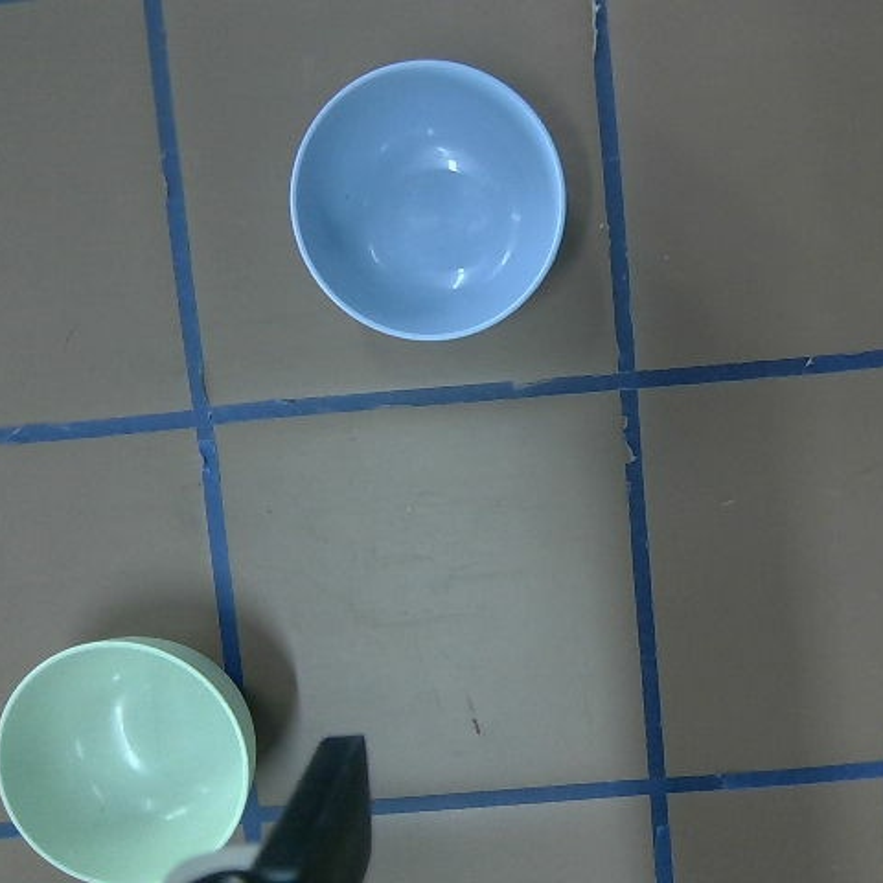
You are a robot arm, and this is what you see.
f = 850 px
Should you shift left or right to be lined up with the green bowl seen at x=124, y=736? Left
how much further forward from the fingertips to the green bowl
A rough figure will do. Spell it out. Thirty-two centimetres
